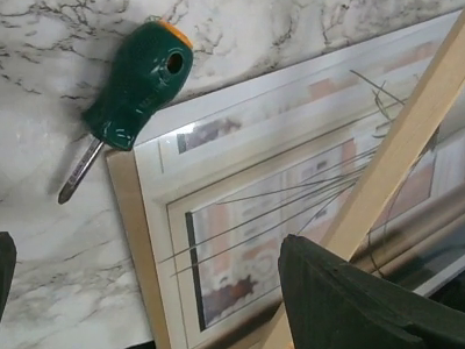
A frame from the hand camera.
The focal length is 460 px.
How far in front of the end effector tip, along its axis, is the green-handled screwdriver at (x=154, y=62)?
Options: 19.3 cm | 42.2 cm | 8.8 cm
8.8 cm
